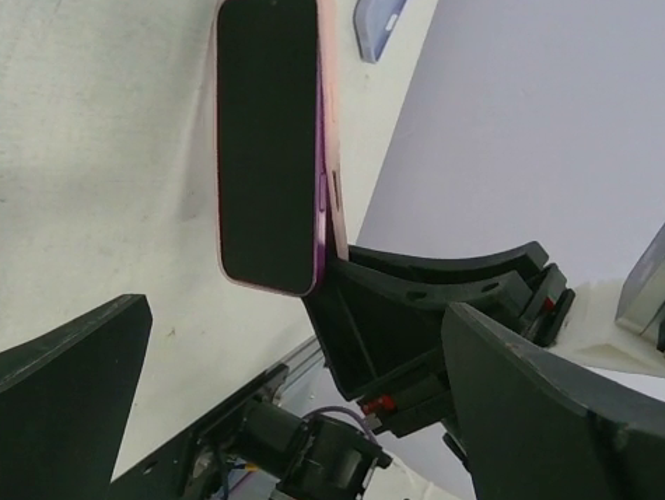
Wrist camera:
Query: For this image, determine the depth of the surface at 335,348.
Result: 0.262 m.
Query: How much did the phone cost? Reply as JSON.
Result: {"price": null, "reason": "The photo doesn't show what the phone cost."}
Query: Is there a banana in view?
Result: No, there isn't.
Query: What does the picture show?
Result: A black robotic gripper is at a purple-edged phone and a pink case over a pale surface, with dark gripper fingers in the foreground.
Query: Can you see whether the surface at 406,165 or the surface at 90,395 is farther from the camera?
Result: The surface at 406,165.
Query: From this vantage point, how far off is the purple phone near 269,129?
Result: 0.268 m.
